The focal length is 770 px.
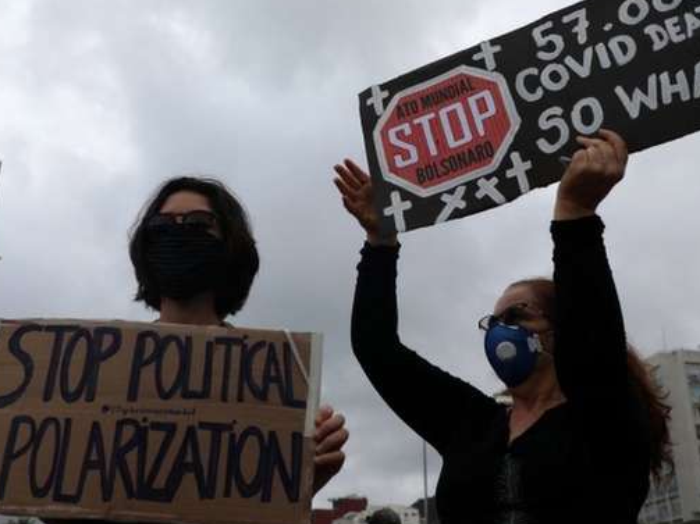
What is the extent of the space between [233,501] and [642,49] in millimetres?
2025

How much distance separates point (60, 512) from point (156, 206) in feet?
3.64

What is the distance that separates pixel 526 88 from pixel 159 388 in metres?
1.67

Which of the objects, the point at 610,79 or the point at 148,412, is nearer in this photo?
the point at 148,412

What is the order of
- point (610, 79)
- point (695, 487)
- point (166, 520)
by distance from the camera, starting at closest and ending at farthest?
1. point (166, 520)
2. point (610, 79)
3. point (695, 487)

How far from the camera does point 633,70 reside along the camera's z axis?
2650 mm

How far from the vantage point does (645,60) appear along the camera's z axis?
2665mm

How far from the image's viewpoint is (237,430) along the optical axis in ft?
6.60

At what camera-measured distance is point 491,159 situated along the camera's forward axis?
2714 millimetres

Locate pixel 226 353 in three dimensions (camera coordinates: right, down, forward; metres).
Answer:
(-0.34, 0.25, 2.09)

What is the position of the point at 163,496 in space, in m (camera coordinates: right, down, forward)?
(-0.46, 0.58, 1.90)

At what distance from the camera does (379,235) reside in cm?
287

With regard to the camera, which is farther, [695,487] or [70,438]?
[695,487]

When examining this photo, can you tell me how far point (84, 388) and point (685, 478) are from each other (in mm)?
78531

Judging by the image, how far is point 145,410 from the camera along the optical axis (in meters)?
2.01

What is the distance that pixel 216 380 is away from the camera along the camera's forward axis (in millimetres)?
2061

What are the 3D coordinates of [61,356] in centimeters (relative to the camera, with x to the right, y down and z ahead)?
(-79, 26, 208)

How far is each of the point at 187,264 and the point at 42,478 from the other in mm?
767

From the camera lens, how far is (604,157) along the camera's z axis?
2.21 meters

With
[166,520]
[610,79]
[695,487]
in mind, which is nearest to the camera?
[166,520]

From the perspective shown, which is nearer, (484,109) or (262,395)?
(262,395)

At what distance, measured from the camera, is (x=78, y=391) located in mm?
2042

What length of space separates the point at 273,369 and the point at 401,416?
2.67 ft
